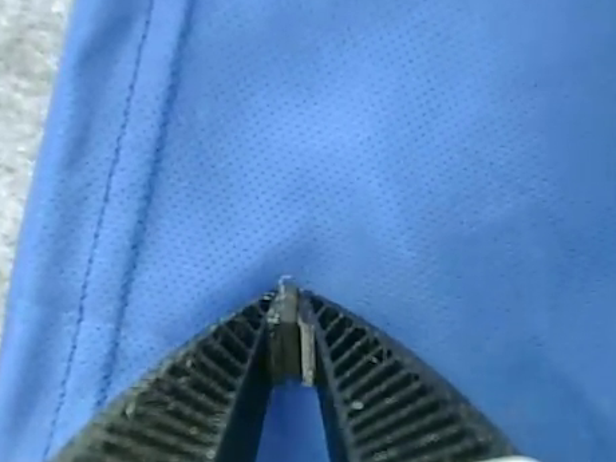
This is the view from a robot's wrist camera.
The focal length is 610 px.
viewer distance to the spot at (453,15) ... 11.3 cm.
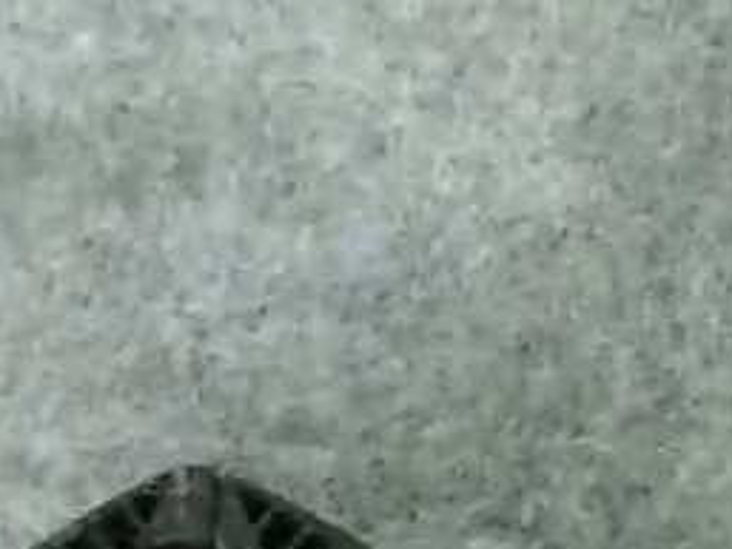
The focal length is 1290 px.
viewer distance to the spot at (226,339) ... 13.0 cm.
